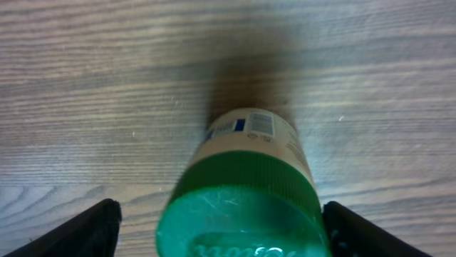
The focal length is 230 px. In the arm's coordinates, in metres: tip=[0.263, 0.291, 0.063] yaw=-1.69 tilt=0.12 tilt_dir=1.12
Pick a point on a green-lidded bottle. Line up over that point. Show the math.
Green-lidded bottle: pixel (243, 213)
Spot straight below the gripper: (225, 212)
Error right in the picture ≈ 0.008 m
Error up in the picture ≈ 0.013 m
Picture right, in the arm's axes = (cos(yaw), sin(yaw)) = (cos(-1.69), sin(-1.69)) = (-0.119, -0.993)
Picture up, in the arm's axes = (-sin(yaw), cos(yaw)) = (0.993, -0.119)
Move = error right * picture right + error up * picture up = 0.008 * (-0.119, -0.993) + 0.013 * (0.993, -0.119) = (0.012, -0.009) m
Target = tip + move = (0.263, 0.291) + (0.012, -0.009) = (0.275, 0.282) m
Distance to move = sqrt(0.012^2 + (-0.009)^2) = 0.015 m
Lined up already (within 0.02 m)? 0.015 < 0.02, so yes
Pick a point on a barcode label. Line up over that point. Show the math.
Barcode label: pixel (261, 126)
Spot straight below the gripper: (225, 212)
Error right in the picture ≈ 0.013 m
Error up in the picture ≈ 0.023 m
Picture right, in the arm's axes = (cos(yaw), sin(yaw)) = (cos(-1.69), sin(-1.69)) = (-0.119, -0.993)
Picture up, in the arm's axes = (-sin(yaw), cos(yaw)) = (0.993, -0.119)
Move = error right * picture right + error up * picture up = 0.013 * (-0.119, -0.993) + 0.023 * (0.993, -0.119) = (0.021, -0.016) m
Target = tip + move = (0.263, 0.291) + (0.021, -0.016) = (0.284, 0.275) m
Distance to move = sqrt(0.021^2 + (-0.016)^2) = 0.026 m
Lined up already (within 0.02 m)? 0.026 >= 0.02, so no
